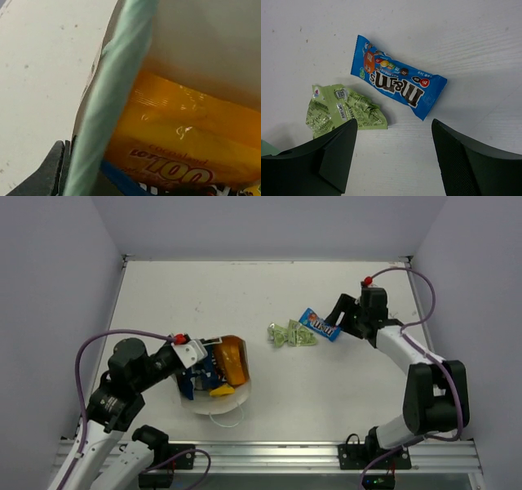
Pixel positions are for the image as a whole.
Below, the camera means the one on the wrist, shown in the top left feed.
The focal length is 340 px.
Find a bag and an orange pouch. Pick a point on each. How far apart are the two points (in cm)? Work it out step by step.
Bag: at (239, 45), depth ~ 21.3 cm
Orange pouch: at (196, 132), depth ~ 23.9 cm
Gap in the image plane ~ 6.0 cm
Depth gap = 23.9 - 21.3 = 2.6 cm
Straight-line distance = sqrt(gap in the image plane**2 + depth gap**2) = sqrt(6.0**2 + 2.6**2) = 6.5 cm
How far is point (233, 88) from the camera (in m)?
0.244
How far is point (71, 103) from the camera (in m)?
0.505
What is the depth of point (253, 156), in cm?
23.7
